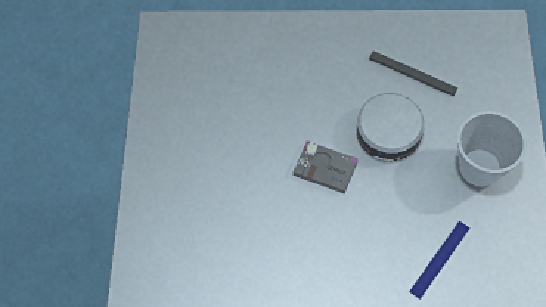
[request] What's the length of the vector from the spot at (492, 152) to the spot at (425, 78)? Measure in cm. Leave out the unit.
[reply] 13.4
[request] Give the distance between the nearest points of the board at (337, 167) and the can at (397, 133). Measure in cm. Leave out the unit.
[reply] 1.6
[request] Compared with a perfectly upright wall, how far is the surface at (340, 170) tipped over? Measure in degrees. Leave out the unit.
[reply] 90
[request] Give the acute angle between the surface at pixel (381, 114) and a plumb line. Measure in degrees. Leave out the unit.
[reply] 90
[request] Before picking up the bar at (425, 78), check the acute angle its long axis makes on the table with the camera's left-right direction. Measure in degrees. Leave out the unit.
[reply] 29
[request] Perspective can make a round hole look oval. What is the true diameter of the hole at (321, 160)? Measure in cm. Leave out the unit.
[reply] 2.4
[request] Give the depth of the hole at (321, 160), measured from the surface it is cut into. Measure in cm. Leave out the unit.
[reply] 0.3
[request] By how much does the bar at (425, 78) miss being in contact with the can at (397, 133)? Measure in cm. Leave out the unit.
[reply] 4.6
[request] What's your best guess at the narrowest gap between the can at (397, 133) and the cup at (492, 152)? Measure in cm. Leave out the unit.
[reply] 4.9
